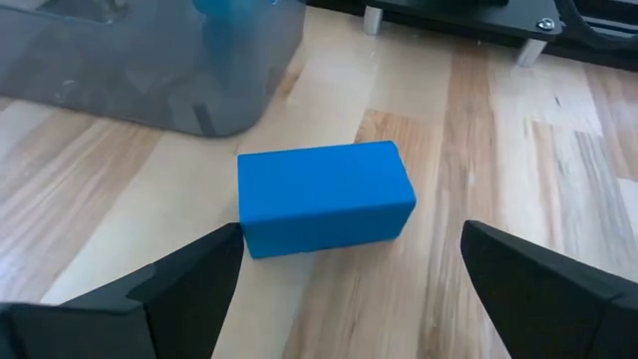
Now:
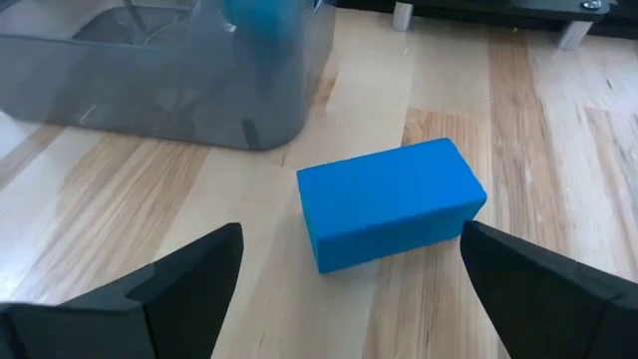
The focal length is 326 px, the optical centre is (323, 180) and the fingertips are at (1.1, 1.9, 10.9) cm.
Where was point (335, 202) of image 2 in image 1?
[270, 188]
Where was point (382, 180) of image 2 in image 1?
[320, 172]
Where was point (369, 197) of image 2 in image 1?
[304, 187]
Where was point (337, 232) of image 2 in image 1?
[269, 218]
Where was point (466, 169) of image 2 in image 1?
[402, 171]
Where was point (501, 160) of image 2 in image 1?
[448, 164]
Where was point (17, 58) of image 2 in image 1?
out of view
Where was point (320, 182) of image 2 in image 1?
[260, 168]
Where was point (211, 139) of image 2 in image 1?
[168, 122]
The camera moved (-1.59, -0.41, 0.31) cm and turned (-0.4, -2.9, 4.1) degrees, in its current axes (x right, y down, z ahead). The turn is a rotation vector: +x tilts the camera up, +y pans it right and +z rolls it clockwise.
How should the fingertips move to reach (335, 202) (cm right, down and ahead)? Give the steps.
Match in image 1: (270, 188)
Lens distortion: small
With the camera's turn undone = (270, 188) rotated by (0.4, 2.9, -4.1) degrees = (287, 189)
Shift in x = 287 - 335 = -48 px
Pixels from centre = 287 - 323 = -36 px
Depth = (focal length * move right - pixels from centre * move ahead) / shift = (326 * (-1.59) - (-36) * 0.31) / (-48) = (-518.34 - (-11.16)) / (-48) = -507.18 / (-48) = 10.6 cm
Right of the camera = (x - centre x) * depth / focal length = (335 - 323) * 10.6 / 326 = 0.4 cm
Down from the camera = (y - centre y) * depth / focal length = (202 - 180) * 10.6 / 326 = 0.7 cm
From the fingertips = (right, down, depth) - fingertips = (0.4, 0.7, 10.6) - (1.1, 1.9, 10.9) = (-0.7, -1.2, -0.3) cm
Between the fingers? maybe
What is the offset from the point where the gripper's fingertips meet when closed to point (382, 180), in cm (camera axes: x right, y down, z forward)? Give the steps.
Match in image 1: (320, 172)
Lens distortion: small
With the camera's turn undone = (320, 172) rotated by (0.4, 2.9, -4.1) degrees = (336, 169)
Shift in x = 336 - 382 = -46 px
Pixels from centre = 336 - 323 = 13 px
Depth = (focal length * move right - pixels from centre * move ahead) / shift = (326 * (-1.59) - 13 * 0.31) / (-46) = (-518.34 - 4.03) / (-46) = -522.37 / (-46) = 11.4 cm
Right of the camera = (x - centre x) * depth / focal length = (382 - 323) * 11.4 / 326 = 2.1 cm
Down from the camera = (y - centre y) * depth / focal length = (180 - 180) * 11.4 / 326 = 0.0 cm
From the fingertips = (right, down, depth) - fingertips = (2.1, 0.0, 11.4) - (1.1, 1.9, 10.9) = (1.0, -1.9, 0.5) cm
Between the fingers? maybe
